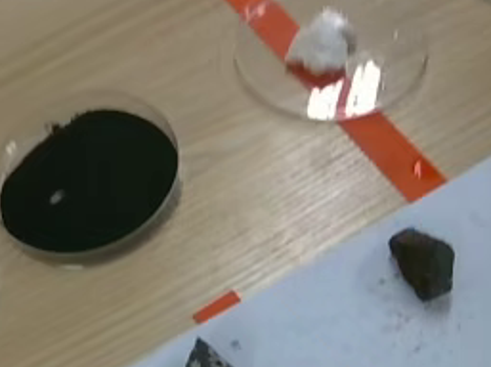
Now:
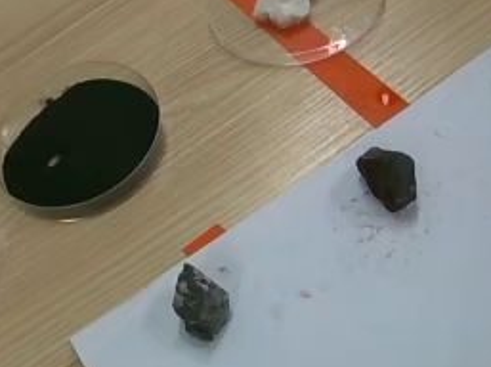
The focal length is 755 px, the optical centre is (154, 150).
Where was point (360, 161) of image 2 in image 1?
[393, 241]
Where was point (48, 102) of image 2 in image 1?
[55, 128]
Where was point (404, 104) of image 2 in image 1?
[441, 179]
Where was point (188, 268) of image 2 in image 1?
[201, 345]
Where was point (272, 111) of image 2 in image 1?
[299, 170]
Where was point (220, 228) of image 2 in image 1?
[235, 296]
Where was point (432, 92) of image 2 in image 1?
[473, 170]
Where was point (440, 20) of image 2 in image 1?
[484, 89]
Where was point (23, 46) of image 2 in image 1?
[32, 60]
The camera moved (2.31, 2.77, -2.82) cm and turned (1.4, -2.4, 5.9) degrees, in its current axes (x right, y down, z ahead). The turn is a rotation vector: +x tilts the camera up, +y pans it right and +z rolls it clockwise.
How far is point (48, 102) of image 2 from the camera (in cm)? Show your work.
Match in image 1: (55, 128)
Lens distortion: small
With the camera's turn undone = (55, 128) rotated by (-1.4, 2.4, -5.9) degrees = (86, 155)
Shift in y = 155 - 102 = 53 px
Pixels from centre = 155 - 150 = 5 px
Depth = (focal length × move down - pixels from centre × move ahead) / shift = (755 × 2.77 - 5 × (-2.82)) / 53 = (2091.35 - (-14.1)) / 53 = 2105.45 / 53 = 39.7 cm
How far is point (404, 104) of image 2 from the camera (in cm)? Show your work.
Match in image 1: (441, 179)
Lens distortion: small
With the camera's turn undone = (441, 179) rotated by (-1.4, 2.4, -5.9) degrees = (480, 166)
Shift in x = 480 - 404 = 76 px
Pixels from centre = 480 - 154 = 326 px
Depth = (focal length × move right - pixels from centre × move ahead) / shift = (755 × 2.31 - 326 × (-2.82)) / 76 = (1744.05 - (-919.32)) / 76 = 2663.37 / 76 = 35.0 cm
